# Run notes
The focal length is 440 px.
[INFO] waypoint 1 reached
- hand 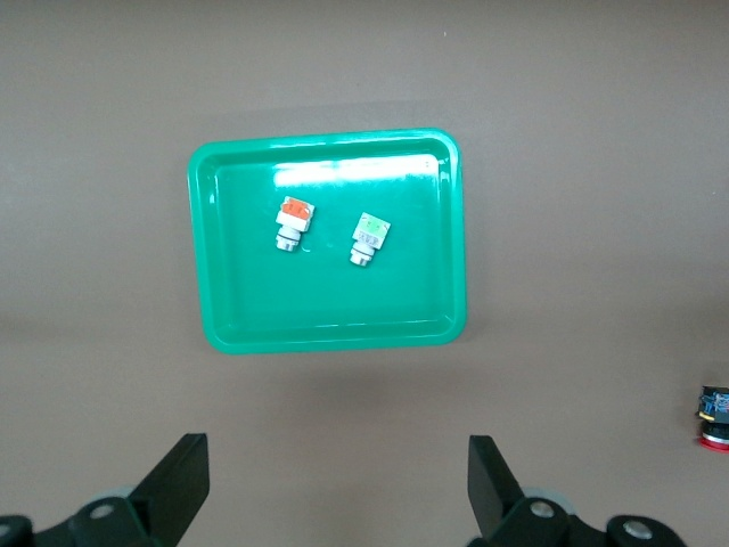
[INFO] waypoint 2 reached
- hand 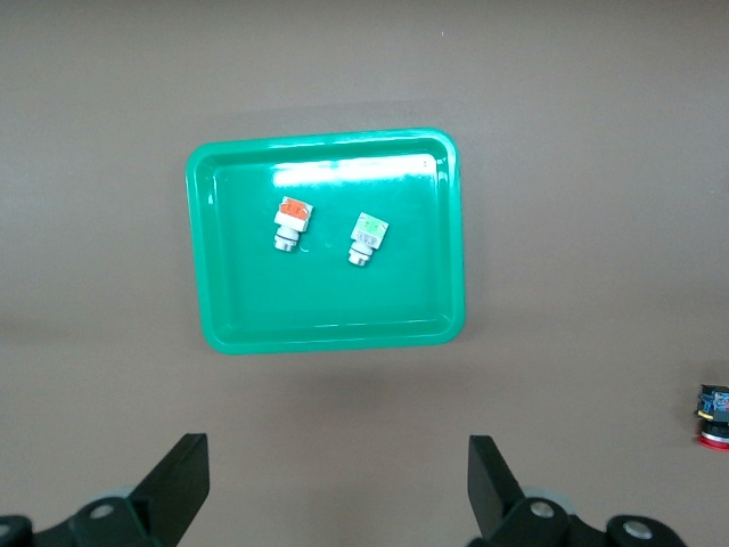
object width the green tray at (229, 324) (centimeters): 32.9
